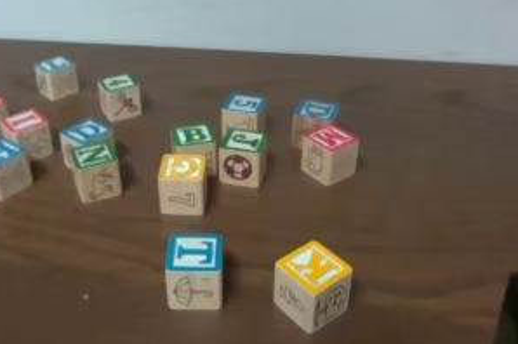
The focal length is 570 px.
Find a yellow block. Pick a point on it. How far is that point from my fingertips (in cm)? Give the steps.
Where the fingertips would meet: at (194, 341), depth ≈ 9.5 cm
Yellow block: at (312, 264), depth ≈ 29.9 cm
Forward = object depth − fingertip depth = 29.9 − 9.5 = 20.4 cm
Right of the fingertips ≈ 6.2 cm
Down from the fingertips ≈ 3.4 cm
Straight-line distance = √(forward² + right² + down²) = √(20.4² + 6.2² + 3.4²) = 21.6 cm
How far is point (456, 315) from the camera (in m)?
0.304
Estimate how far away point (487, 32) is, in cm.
55.5
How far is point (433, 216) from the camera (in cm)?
37.5
